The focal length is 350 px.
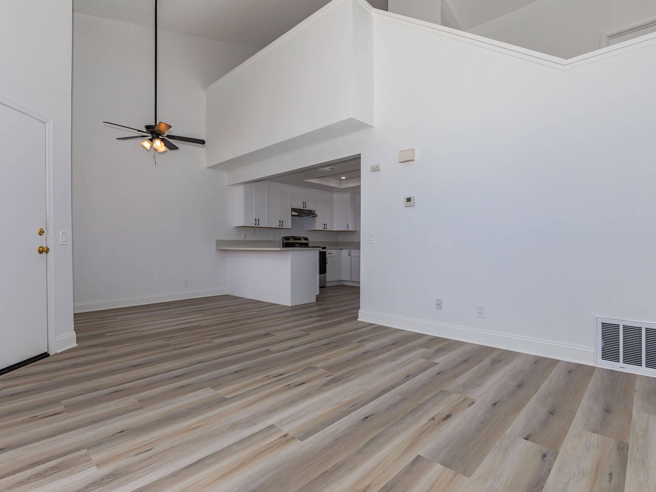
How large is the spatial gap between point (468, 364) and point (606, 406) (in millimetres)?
895

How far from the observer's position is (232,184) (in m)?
6.85

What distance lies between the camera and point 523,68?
3186mm

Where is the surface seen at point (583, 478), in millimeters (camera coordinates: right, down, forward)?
(1051, 960, 1459)

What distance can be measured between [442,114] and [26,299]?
167 inches

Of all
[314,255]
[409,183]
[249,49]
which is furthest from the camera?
[249,49]

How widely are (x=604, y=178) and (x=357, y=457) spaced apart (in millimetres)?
2805

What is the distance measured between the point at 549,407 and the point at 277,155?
472cm

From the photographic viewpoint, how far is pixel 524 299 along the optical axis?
10.4 feet

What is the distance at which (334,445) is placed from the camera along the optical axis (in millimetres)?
1688

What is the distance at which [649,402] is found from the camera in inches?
84.7

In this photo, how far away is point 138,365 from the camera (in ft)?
9.28

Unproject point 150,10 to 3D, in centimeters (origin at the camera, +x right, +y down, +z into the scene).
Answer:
(-275, -363, 534)

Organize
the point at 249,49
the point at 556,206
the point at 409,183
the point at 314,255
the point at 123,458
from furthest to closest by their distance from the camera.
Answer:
the point at 249,49 > the point at 314,255 > the point at 409,183 > the point at 556,206 > the point at 123,458

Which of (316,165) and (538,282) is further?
(316,165)

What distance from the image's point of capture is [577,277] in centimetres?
290

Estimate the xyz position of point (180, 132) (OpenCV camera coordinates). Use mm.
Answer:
(-2625, -2025, 6159)

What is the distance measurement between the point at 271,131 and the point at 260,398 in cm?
384

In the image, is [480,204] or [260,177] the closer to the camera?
[480,204]

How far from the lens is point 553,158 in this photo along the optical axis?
9.91ft

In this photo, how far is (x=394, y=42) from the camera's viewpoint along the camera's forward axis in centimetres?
406

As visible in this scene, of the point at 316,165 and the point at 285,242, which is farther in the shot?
the point at 285,242

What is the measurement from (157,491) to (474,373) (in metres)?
2.18
